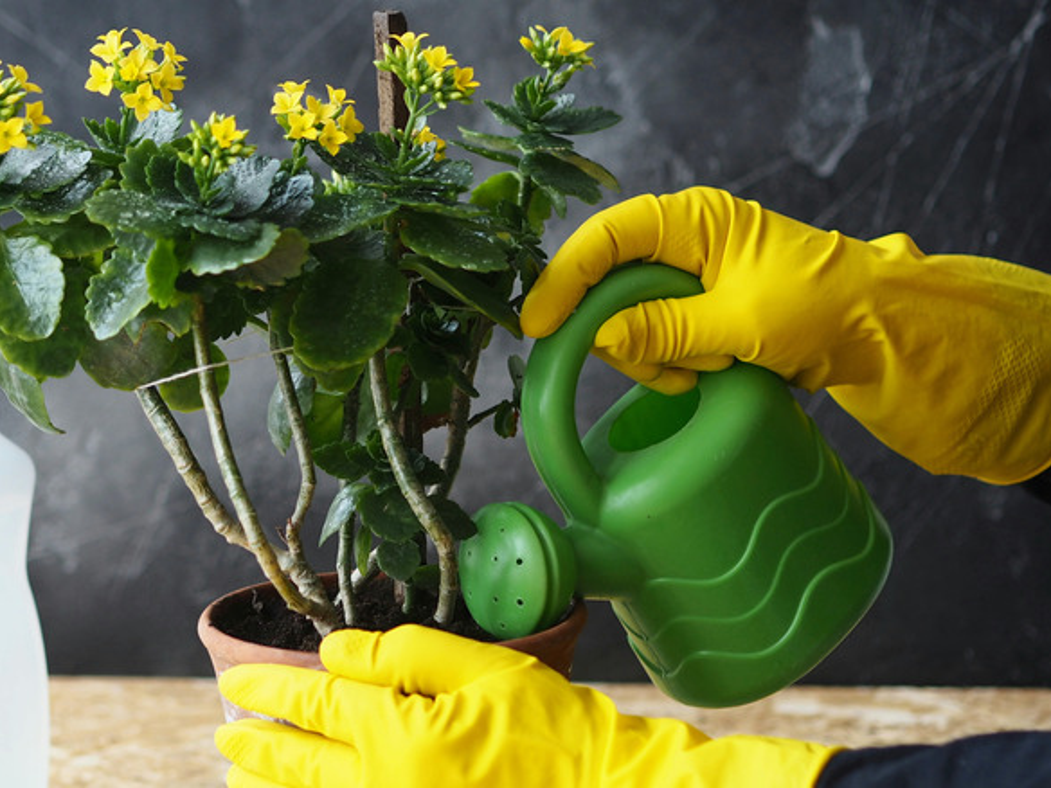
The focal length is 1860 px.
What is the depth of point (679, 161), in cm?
125.0
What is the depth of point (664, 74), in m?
1.239
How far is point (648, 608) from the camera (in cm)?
85.3
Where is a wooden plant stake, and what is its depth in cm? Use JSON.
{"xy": [387, 78], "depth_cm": 88.1}
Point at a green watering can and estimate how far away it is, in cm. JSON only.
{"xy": [682, 519], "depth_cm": 82.8}
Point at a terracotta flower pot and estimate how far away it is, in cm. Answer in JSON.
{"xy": [260, 653], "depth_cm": 83.5}
